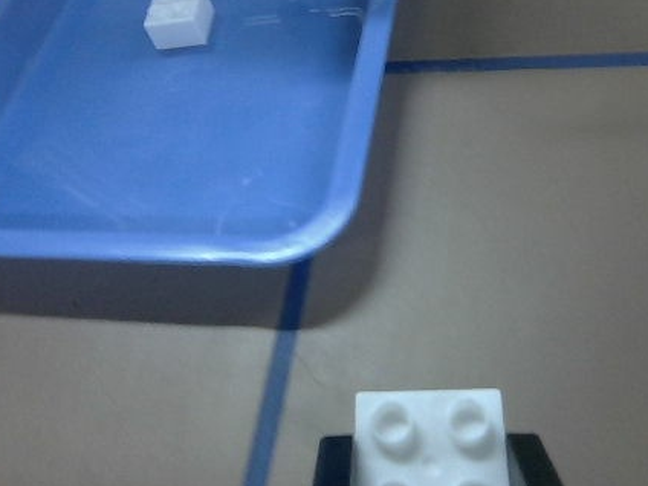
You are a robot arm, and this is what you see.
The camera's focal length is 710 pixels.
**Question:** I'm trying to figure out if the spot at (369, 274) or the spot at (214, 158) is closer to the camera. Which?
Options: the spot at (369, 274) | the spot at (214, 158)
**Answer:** the spot at (369, 274)

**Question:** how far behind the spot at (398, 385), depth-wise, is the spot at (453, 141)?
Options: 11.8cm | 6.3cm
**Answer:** 6.3cm

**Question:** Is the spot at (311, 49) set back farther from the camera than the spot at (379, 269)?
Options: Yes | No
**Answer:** Yes

